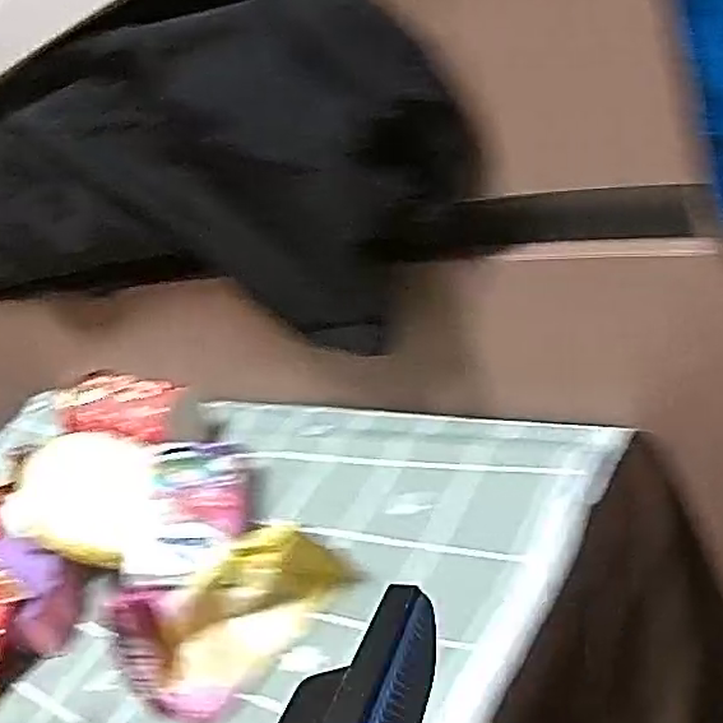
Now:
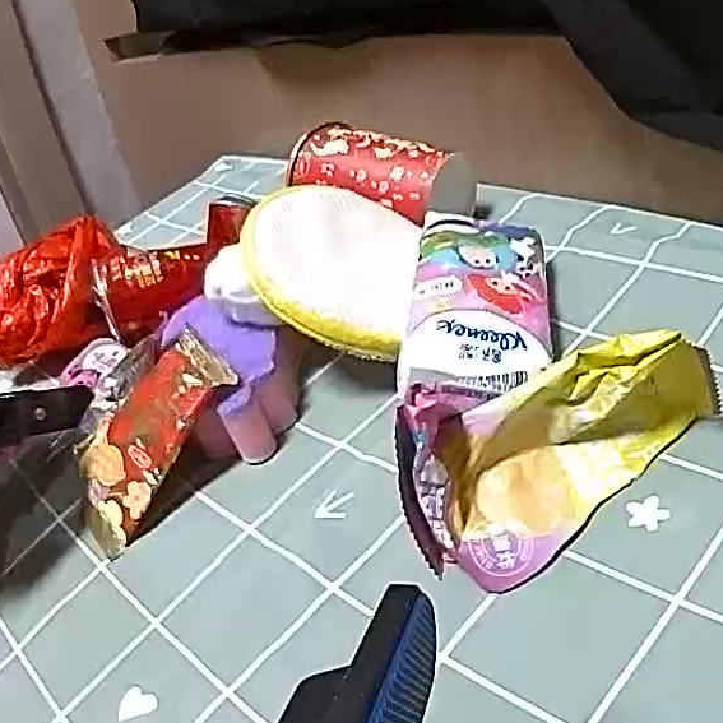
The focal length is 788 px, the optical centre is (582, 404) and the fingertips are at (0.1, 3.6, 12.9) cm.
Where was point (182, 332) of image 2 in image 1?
out of view
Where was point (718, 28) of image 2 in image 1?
[329, 262]
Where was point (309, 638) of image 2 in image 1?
out of view
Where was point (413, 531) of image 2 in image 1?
[140, 692]
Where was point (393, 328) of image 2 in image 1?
[130, 543]
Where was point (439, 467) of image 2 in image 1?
[149, 644]
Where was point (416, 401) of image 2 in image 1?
[124, 601]
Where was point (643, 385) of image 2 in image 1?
[285, 565]
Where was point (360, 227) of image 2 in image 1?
[107, 465]
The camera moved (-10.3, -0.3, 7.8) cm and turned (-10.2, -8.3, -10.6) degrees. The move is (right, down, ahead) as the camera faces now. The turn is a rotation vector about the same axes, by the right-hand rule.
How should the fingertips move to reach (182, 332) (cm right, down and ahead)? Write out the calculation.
Match in image 1: out of view, so can't triangulate
Depth by eye ≈ 28.8 cm
Right of the camera ≈ -16.1 cm
Down from the camera ≈ -2.9 cm
Offset = (right, down, depth) − fingertips = (-16.1, -2.9, 28.8) − (0.1, 3.6, 12.9) = (-16.2, -6.5, 15.9) cm
Would closing now pinch that exact spot? no
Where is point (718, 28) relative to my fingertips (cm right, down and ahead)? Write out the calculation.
Match in image 1: (329, 262)
Lens distortion: too large to triangulate
Depth by eye ≈ 28.2 cm
Right of the camera ≈ 5.4 cm
Down from the camera ≈ -14.8 cm
Offset = (right, down, depth) − fingertips = (5.4, -14.8, 28.2) − (0.1, 3.6, 12.9) = (5.3, -18.4, 15.3) cm
Would closing now pinch that exact spot? no
